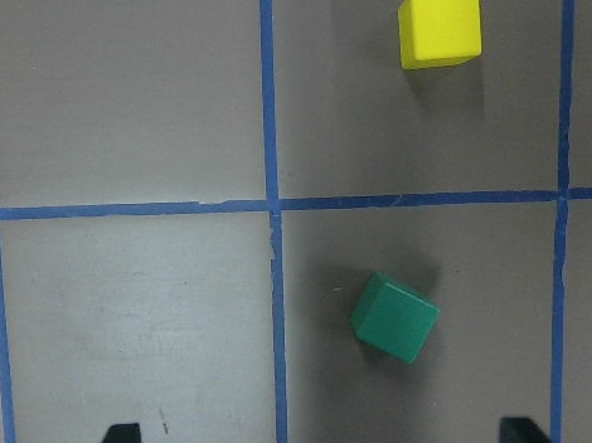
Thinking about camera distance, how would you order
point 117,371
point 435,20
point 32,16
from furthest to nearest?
1. point 117,371
2. point 32,16
3. point 435,20

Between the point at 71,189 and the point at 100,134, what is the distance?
0.05 m

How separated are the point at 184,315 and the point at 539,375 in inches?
12.27

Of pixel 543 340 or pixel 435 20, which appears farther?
pixel 543 340

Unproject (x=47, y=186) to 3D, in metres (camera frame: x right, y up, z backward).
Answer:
(-0.208, 0.029, -0.481)

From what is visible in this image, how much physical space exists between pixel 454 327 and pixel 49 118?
0.38m

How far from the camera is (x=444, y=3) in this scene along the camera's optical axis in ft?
1.41

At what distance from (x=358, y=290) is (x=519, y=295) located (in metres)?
0.14

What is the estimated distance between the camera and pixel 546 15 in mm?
481

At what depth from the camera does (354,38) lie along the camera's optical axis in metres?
0.48

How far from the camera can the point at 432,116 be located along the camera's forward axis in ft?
1.60

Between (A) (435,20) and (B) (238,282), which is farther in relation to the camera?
(B) (238,282)

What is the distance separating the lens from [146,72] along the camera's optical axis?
47.4 cm

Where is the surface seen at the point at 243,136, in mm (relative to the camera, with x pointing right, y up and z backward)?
(-43, 70, -482)

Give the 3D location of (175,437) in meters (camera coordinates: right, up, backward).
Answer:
(-0.106, -0.190, -0.509)

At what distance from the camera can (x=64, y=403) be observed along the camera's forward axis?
502mm

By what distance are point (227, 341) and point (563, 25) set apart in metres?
0.38

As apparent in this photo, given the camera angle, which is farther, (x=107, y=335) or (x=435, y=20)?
(x=107, y=335)

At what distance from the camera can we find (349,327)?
1.653ft

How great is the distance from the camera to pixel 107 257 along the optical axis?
0.49 m

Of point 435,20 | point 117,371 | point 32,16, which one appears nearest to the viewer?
point 435,20

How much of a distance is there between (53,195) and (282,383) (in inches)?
9.95

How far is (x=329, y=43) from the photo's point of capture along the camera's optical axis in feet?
1.56
